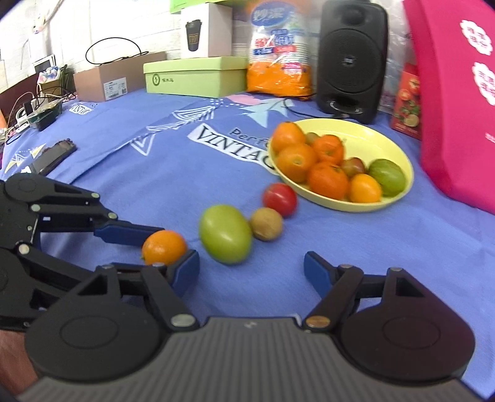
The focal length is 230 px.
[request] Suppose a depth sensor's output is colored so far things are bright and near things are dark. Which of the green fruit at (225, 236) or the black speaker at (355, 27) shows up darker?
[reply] the green fruit
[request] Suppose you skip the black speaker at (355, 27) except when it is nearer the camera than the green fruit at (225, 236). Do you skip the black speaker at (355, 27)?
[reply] yes
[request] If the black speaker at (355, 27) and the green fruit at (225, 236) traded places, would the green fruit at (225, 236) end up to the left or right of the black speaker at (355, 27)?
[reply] right
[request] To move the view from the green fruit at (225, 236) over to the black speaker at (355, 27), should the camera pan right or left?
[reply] right
